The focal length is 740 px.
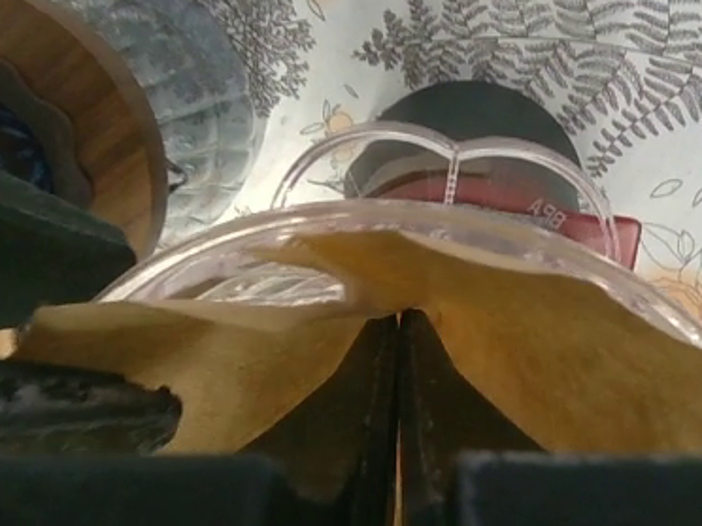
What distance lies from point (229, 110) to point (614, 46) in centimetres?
14.2

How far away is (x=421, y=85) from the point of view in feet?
0.917

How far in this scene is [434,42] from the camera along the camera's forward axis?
27.3cm

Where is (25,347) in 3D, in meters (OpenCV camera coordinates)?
(-0.036, 0.009, 0.084)

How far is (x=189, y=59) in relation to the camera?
0.254 metres

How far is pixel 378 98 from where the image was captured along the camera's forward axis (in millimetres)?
284

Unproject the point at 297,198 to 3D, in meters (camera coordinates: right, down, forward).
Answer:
(-0.022, -0.026, 0.303)

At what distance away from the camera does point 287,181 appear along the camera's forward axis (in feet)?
0.978

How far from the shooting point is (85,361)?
9.0 centimetres

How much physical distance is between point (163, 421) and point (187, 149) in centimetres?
16.8

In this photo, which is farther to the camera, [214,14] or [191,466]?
[214,14]

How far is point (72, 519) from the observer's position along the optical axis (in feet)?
0.109

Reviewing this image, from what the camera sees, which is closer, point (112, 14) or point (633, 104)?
point (112, 14)

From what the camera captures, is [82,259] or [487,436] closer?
[487,436]

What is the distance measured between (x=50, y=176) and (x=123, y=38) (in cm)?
6.7

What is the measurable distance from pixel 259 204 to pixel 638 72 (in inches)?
6.20

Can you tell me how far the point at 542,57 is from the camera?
26.8cm

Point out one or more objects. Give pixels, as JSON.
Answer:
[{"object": "brown paper coffee filter", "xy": [606, 357]}]
